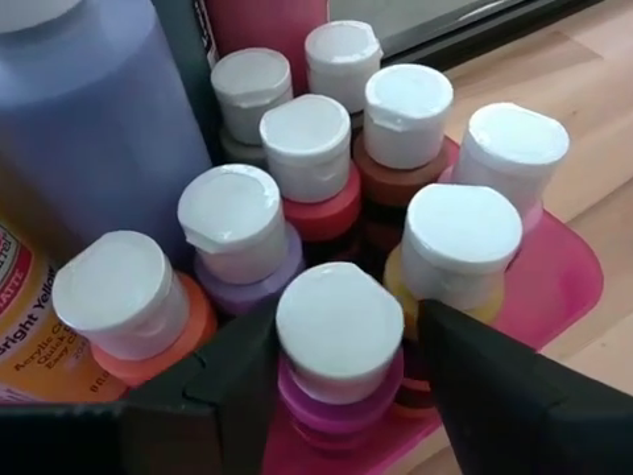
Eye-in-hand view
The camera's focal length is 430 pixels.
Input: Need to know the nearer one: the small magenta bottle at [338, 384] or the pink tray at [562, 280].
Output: Of the small magenta bottle at [338, 384] and the pink tray at [562, 280], the camera is closer to the small magenta bottle.
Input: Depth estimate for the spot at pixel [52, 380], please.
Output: From the viewpoint of this photo, the spot at pixel [52, 380] is 13.9 cm away.
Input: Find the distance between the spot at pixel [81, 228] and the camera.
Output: The spot at pixel [81, 228] appears at a camera distance of 11.3 cm.
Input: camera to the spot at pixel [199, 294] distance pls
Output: The distance between the lens and the spot at pixel [199, 294] is 11.5 cm.
